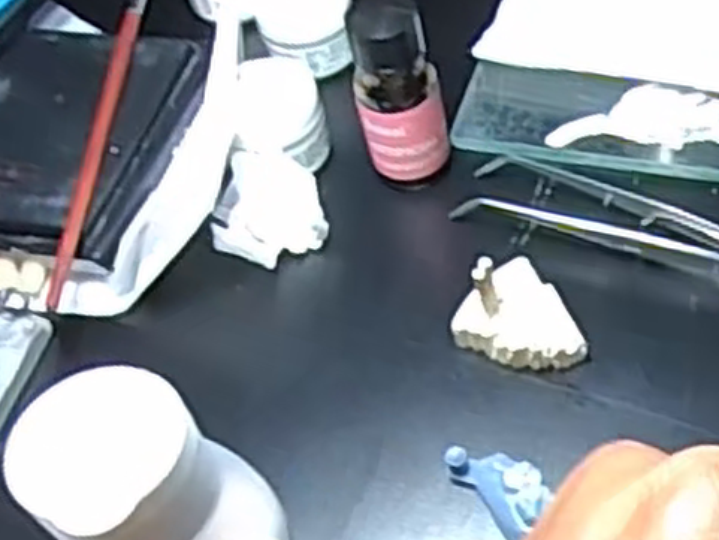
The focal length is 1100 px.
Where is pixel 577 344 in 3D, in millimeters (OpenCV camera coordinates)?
(60, 21, 300)

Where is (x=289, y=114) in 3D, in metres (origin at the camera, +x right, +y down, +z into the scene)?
(-0.021, -0.049, 0.360)

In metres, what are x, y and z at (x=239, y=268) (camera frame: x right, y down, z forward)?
(-0.034, 0.000, 0.343)

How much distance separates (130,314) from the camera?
0.349m

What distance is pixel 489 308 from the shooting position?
30.8cm

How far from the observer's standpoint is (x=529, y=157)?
0.350 m

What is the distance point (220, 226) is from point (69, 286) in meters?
0.053

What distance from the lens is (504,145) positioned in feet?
1.170

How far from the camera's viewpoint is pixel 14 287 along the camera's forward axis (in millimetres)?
362

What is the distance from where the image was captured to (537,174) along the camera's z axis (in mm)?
347

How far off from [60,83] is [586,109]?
176mm

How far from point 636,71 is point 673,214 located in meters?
0.063

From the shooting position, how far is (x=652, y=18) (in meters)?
0.372

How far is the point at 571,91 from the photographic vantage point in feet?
1.198

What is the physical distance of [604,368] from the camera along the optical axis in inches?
11.78
